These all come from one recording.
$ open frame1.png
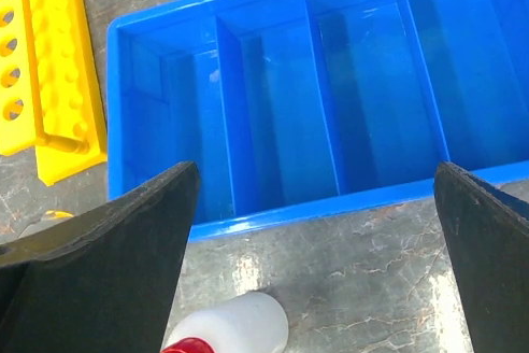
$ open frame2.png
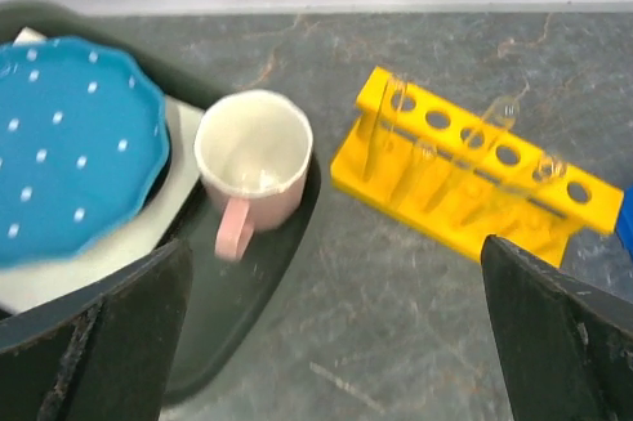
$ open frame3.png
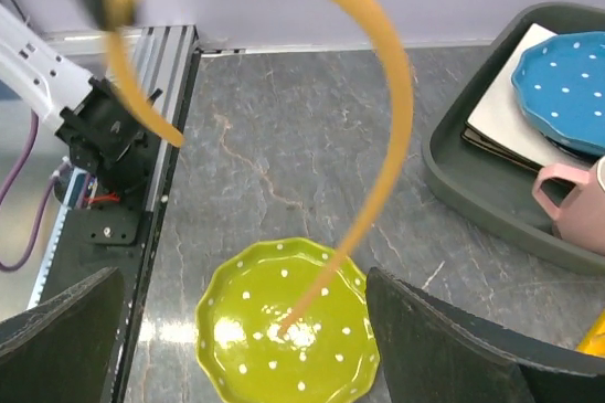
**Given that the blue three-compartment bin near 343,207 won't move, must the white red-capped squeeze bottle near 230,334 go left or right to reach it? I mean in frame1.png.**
right

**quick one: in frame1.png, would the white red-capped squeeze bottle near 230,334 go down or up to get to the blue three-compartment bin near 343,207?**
up

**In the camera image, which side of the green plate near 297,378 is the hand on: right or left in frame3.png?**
left

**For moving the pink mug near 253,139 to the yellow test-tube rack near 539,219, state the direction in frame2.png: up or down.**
down

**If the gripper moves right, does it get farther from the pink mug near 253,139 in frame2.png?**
yes

